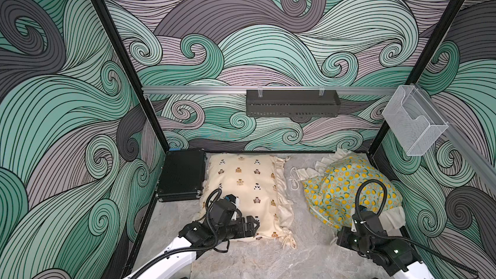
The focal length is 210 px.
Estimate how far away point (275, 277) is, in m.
0.81
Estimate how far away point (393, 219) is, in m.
0.93
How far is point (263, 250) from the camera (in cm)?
87.8
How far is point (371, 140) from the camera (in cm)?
122.1
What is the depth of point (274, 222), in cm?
87.5
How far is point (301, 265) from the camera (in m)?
0.84
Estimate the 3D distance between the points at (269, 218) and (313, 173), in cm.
36.2
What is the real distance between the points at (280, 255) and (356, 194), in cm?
42.4
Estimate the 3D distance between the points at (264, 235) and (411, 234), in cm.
66.5
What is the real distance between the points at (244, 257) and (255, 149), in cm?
62.9
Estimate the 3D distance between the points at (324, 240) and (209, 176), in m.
0.58
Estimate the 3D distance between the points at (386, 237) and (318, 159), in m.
0.67
